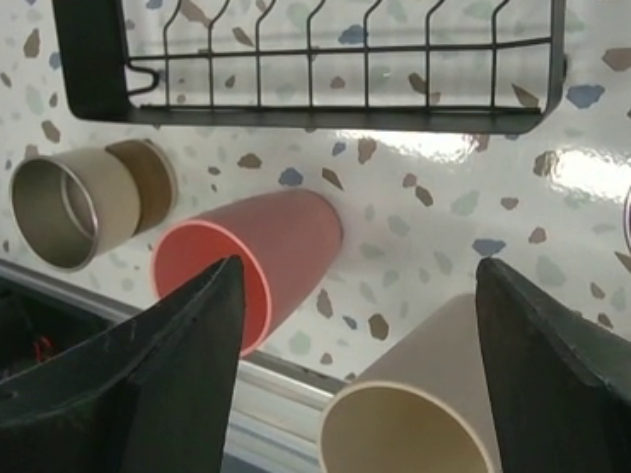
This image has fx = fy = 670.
Does the red-pink cup at (285, 234) lie on the left-hand or right-hand side of the gripper? left
sideways offset the tan cup at (406, 443) vs gripper
I need it in cm. 2.4 centimetres right
How much farther forward along the approach axis is the red-pink cup at (285, 234) than the fingertips, in cm? about 13.4 centimetres
How far ahead of the fingertips, along the approach axis, is the tan cup at (406, 443), in cm? about 4.4 centimetres
